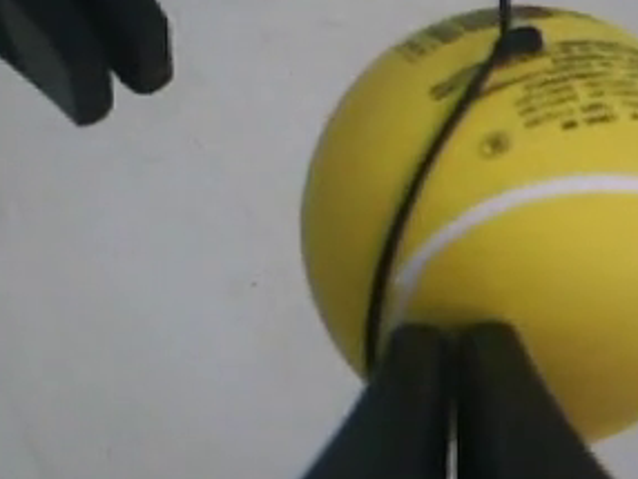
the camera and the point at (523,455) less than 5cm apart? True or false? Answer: False.
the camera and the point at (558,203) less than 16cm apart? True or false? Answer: True.
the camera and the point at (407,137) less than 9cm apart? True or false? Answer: False.
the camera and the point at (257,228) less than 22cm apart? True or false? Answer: False.
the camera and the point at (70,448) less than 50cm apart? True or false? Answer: True.
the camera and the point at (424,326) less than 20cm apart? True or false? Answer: True.
